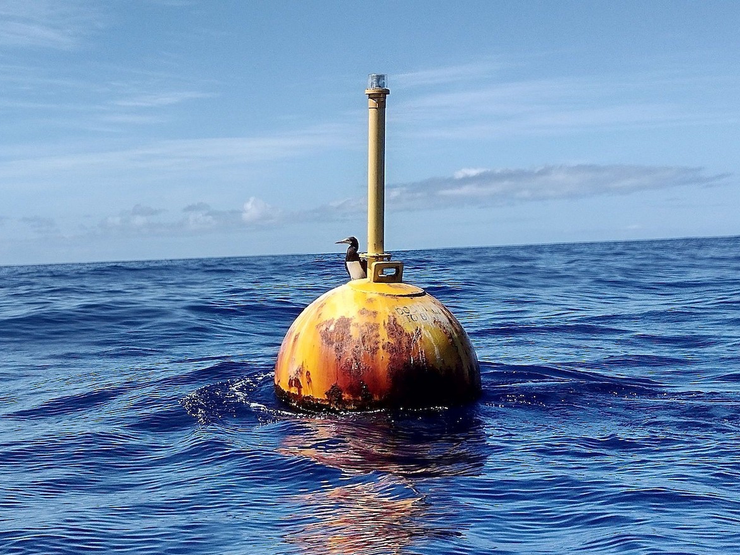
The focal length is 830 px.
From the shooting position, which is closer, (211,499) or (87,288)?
(211,499)

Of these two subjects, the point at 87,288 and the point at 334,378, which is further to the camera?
the point at 87,288

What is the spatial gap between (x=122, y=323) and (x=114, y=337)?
1629mm

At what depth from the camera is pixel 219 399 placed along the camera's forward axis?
9036 millimetres

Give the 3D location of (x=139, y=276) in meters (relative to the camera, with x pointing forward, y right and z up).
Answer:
(31.00, -8.64, 0.02)

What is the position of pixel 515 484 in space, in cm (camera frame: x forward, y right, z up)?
(605, 106, -151)

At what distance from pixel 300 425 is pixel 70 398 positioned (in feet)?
10.7

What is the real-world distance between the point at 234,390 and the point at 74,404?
1.75m

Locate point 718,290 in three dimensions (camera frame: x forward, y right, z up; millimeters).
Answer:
(20986, 8822, -319)

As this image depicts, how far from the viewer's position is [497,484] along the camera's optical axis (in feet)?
19.9

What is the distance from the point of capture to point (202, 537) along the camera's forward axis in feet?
17.0

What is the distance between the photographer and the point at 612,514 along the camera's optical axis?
215 inches

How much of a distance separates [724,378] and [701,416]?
7.08 ft

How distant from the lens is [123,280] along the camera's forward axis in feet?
92.4

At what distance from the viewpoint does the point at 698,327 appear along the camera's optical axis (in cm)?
1450

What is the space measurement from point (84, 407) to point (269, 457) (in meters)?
3.14

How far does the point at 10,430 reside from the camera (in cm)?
799

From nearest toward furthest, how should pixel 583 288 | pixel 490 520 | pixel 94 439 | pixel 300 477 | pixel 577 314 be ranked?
1. pixel 490 520
2. pixel 300 477
3. pixel 94 439
4. pixel 577 314
5. pixel 583 288

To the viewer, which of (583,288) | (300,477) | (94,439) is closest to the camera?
(300,477)

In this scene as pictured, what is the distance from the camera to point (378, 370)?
7680mm

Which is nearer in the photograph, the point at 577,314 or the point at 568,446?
the point at 568,446

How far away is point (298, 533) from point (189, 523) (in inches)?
30.4

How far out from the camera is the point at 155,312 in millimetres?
17351
